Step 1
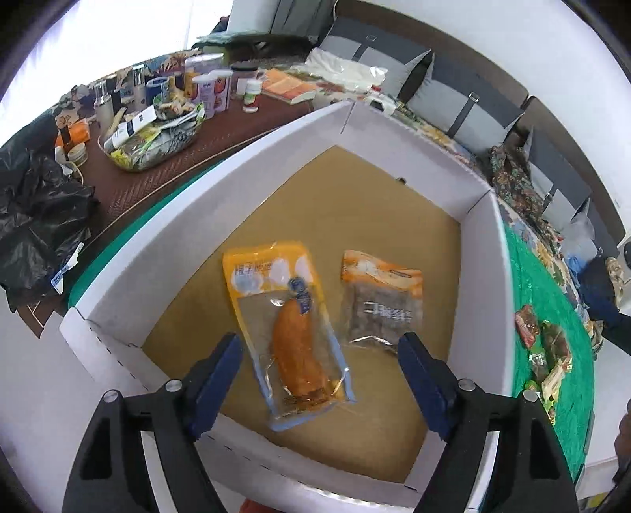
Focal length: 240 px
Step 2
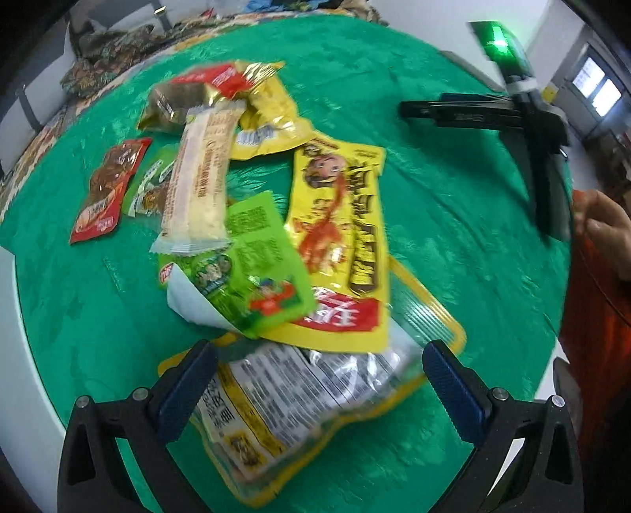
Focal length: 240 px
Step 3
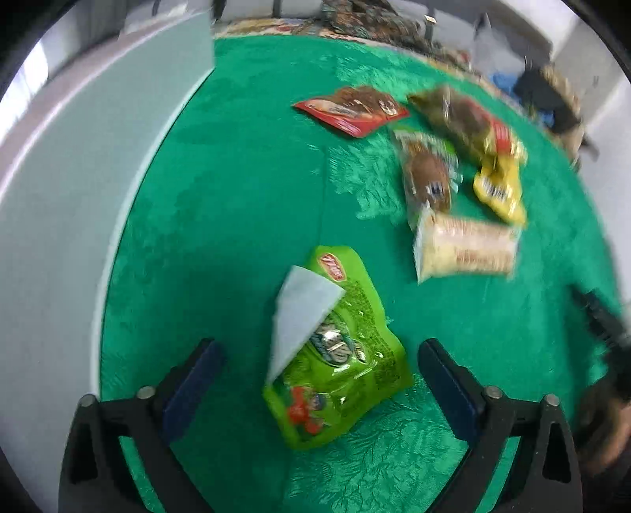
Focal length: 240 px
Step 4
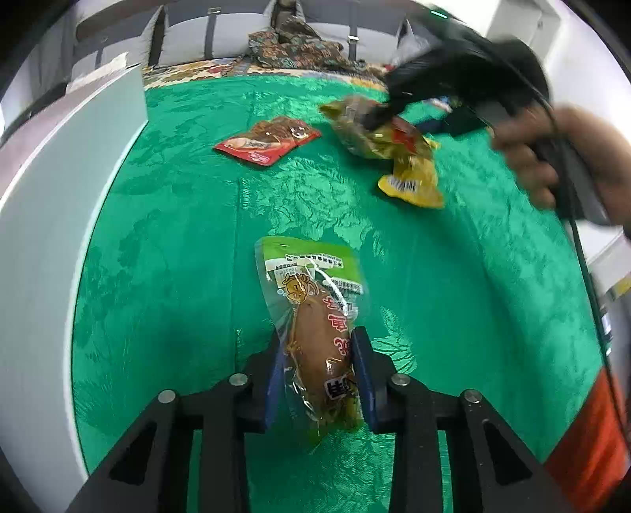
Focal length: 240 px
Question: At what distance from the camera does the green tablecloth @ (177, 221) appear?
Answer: 16.0 cm

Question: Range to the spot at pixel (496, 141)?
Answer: 12.2 cm

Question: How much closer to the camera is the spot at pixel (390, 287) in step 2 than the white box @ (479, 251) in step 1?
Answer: 17.1 cm

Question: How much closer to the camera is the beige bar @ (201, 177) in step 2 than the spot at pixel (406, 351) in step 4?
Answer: 2.8 cm

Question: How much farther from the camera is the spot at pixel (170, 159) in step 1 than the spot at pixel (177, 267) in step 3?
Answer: 25.9 cm

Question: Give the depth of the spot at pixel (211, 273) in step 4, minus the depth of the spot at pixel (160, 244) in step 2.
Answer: 3.7 cm

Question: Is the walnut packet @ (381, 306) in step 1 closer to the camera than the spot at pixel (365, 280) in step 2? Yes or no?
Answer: No

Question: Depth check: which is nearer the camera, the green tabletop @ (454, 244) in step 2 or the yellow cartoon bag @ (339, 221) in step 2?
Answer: The yellow cartoon bag

